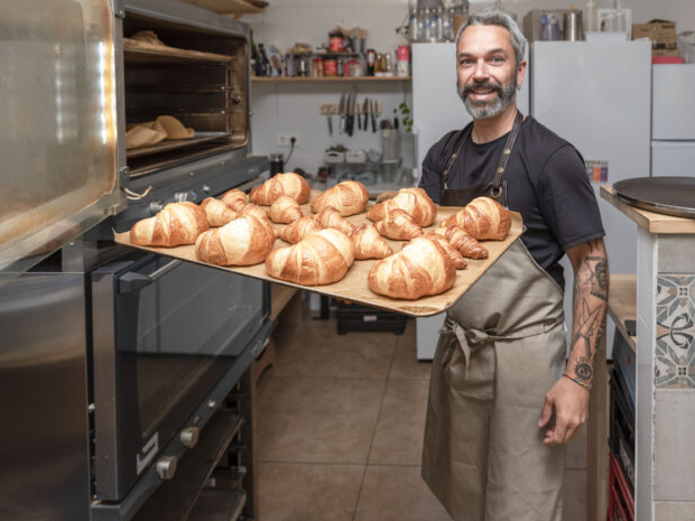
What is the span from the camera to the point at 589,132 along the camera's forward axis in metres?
4.13

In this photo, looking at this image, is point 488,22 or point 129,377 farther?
point 488,22

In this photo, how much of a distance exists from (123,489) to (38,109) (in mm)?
756

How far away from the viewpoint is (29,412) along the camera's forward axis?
1241mm

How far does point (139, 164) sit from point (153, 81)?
614mm

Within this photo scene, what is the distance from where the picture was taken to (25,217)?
2.98 ft

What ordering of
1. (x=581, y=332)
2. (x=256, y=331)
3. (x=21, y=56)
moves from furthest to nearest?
(x=256, y=331), (x=581, y=332), (x=21, y=56)

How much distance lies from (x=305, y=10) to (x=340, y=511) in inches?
147

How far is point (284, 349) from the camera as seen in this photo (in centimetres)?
467

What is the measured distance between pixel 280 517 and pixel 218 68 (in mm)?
1599

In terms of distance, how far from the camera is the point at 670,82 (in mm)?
4113

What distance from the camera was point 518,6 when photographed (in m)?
5.12

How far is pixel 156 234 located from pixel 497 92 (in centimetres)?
88

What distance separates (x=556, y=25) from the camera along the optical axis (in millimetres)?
4230

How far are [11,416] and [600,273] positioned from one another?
1262 mm

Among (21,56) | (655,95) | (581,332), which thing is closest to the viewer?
(21,56)

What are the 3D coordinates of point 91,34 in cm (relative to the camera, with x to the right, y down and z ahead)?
(-41, -36, 123)

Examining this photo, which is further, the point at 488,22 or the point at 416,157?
the point at 416,157

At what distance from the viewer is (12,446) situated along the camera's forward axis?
121 centimetres

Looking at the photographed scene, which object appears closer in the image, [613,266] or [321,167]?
[613,266]

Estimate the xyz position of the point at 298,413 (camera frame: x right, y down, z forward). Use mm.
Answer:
(-237, 746, 3722)

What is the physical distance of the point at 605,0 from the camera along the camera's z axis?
4.73 meters

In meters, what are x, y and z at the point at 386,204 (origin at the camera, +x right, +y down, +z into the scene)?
(0.08, -0.12, 1.63)
